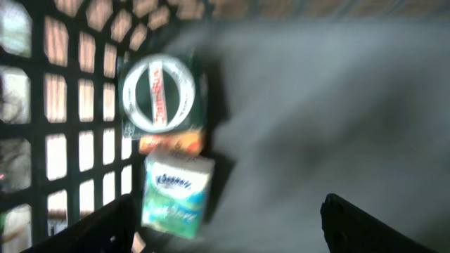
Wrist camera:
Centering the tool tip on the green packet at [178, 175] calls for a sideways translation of 1.5 inches to the left.
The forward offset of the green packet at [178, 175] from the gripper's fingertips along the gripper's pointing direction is 3.1 inches.
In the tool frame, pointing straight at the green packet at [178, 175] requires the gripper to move down.
